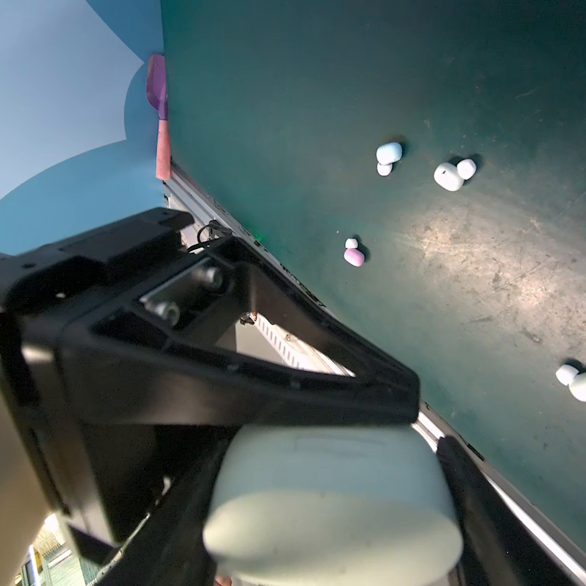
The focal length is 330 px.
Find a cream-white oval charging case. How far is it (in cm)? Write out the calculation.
Position in the image: (332, 507)
Opposite edges: (210, 505), (453, 506)
Apparent size = √((453 − 210)² + (506 − 505)²) = 243 px
True size ≈ 5.2 cm
Depth = focal length × true size ÷ apparent size = 330 × 5.2 ÷ 243 = 7.1 cm
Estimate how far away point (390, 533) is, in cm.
7.0
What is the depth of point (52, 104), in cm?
51.6
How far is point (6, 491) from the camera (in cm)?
8.2
